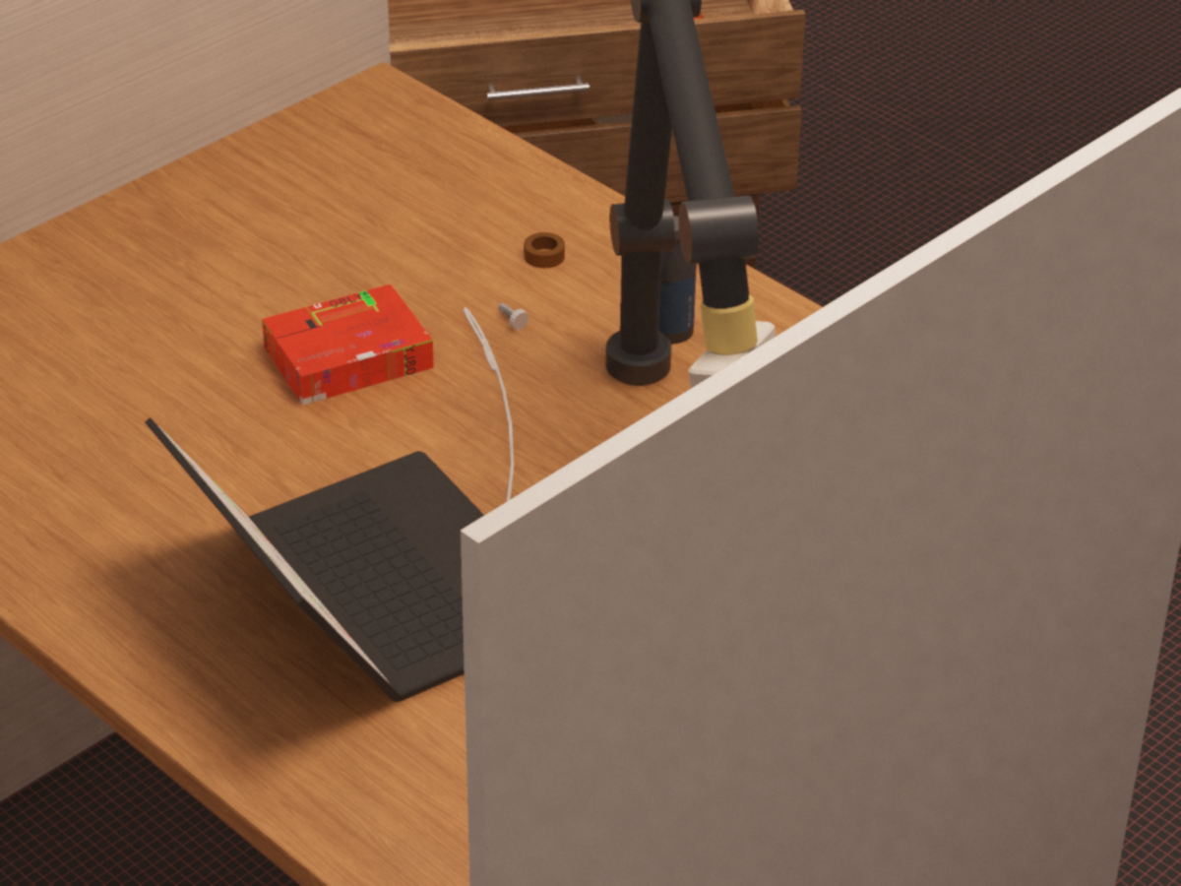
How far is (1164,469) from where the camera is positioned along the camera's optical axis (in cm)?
290.0

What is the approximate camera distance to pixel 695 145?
2.581 metres

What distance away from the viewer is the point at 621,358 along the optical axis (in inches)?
123.01

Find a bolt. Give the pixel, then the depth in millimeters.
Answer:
(515, 316), 3209 millimeters

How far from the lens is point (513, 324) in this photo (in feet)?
10.536

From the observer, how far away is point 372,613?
281.4cm

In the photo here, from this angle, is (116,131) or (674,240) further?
(116,131)

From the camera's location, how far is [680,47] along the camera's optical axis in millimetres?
2676

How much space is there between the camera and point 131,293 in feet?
10.738

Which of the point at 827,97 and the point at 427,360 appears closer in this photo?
the point at 427,360

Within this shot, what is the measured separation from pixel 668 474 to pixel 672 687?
0.246m

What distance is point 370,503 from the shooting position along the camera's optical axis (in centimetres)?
295.2

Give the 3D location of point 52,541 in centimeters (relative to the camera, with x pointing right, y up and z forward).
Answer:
(-57.3, -10.5, 291.7)

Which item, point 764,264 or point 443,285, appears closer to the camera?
point 443,285

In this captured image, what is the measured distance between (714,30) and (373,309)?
1033 millimetres

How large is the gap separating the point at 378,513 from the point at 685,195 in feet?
4.444

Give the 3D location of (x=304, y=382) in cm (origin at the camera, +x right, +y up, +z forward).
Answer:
(-32.2, 6.8, 308.7)

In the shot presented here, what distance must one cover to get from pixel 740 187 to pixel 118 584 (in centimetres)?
158.7
